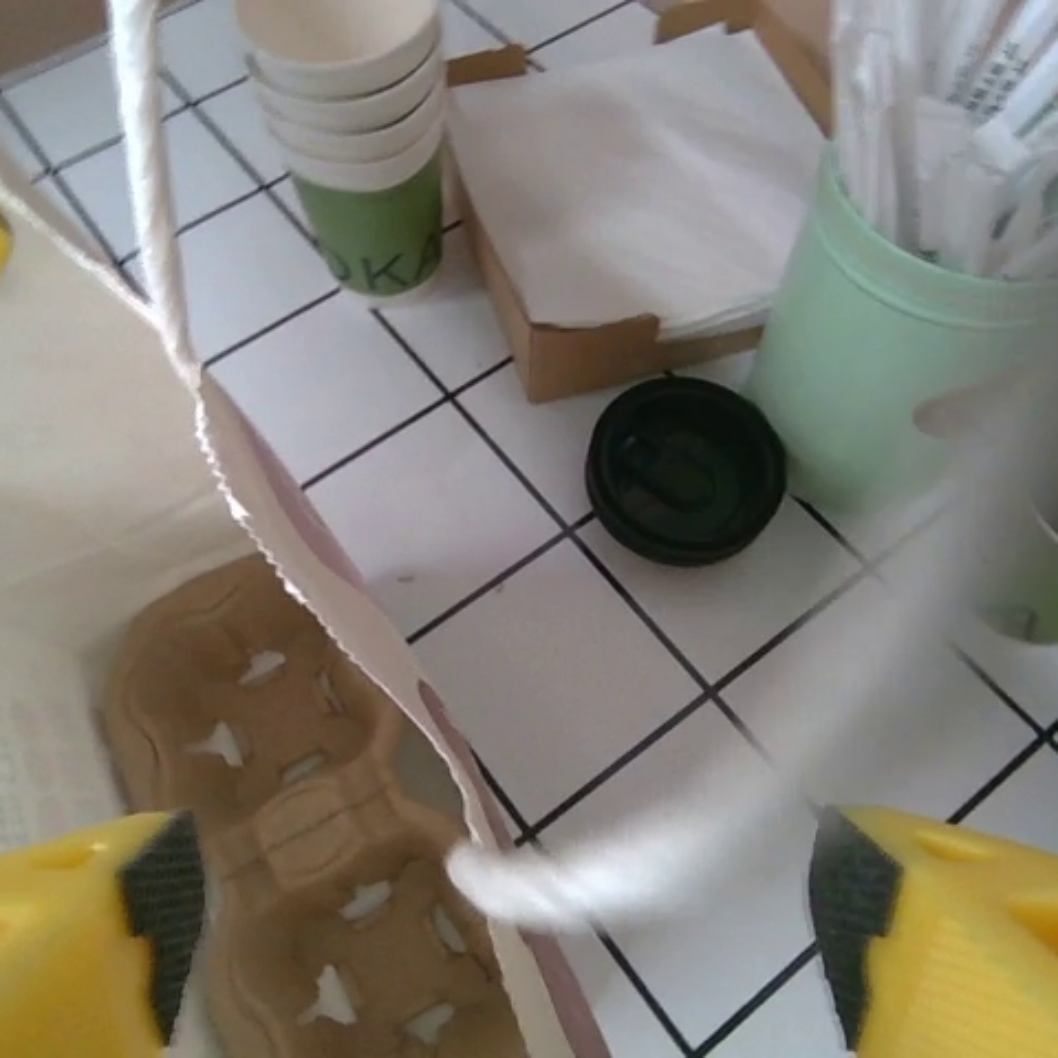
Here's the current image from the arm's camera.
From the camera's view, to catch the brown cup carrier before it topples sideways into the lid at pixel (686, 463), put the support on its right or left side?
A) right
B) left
A)
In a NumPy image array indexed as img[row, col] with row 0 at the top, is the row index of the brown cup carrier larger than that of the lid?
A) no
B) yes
B)
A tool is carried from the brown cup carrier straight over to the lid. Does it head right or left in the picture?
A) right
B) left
A)
